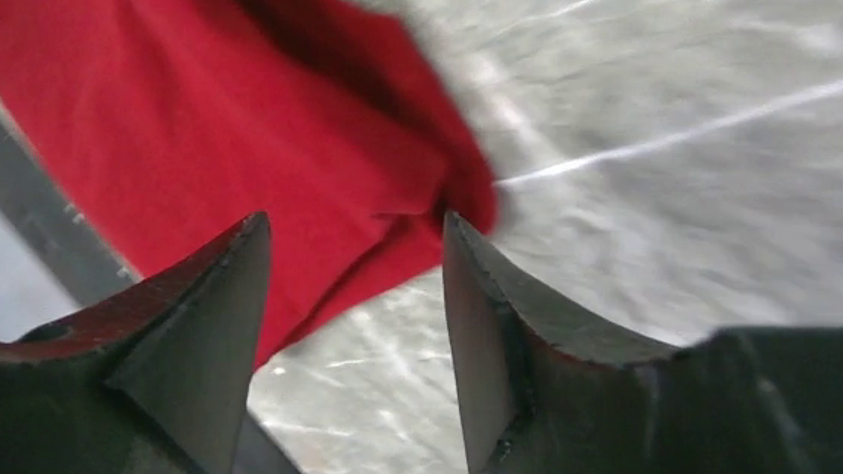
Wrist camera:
What is the current distance between the fingertips and the red cloth seen at (111,36)? Tell me briefly. Straight-line range from the fingertips to the red cloth seen at (111,36): 15.9 cm.
